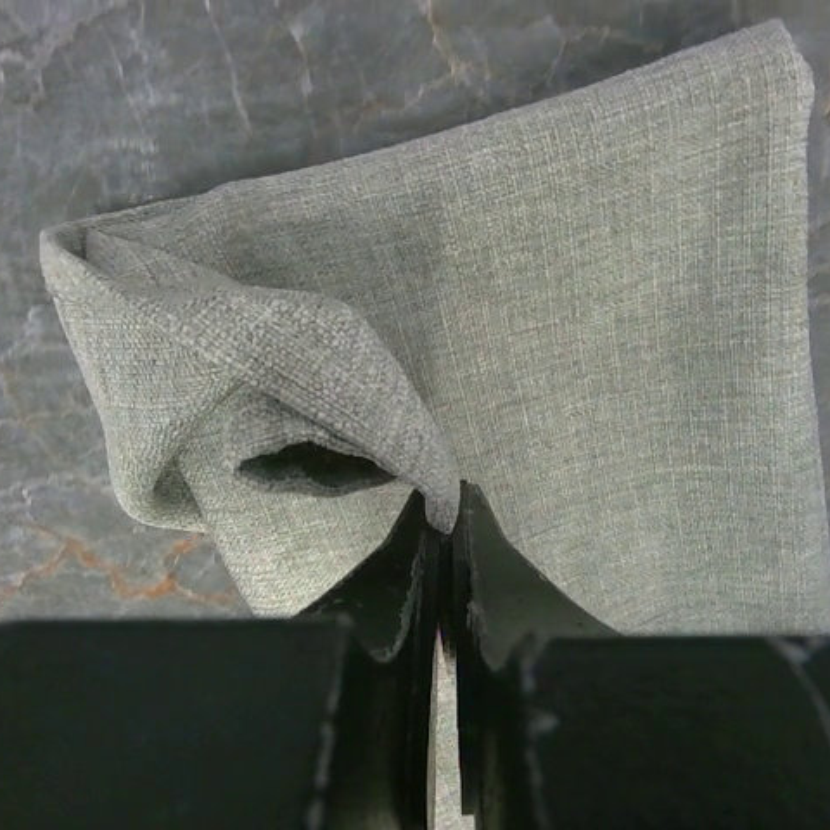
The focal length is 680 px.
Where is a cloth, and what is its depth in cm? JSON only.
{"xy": [540, 303], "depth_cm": 16.7}
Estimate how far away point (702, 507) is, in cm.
19.4
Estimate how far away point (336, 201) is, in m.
0.150
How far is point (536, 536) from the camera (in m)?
0.191
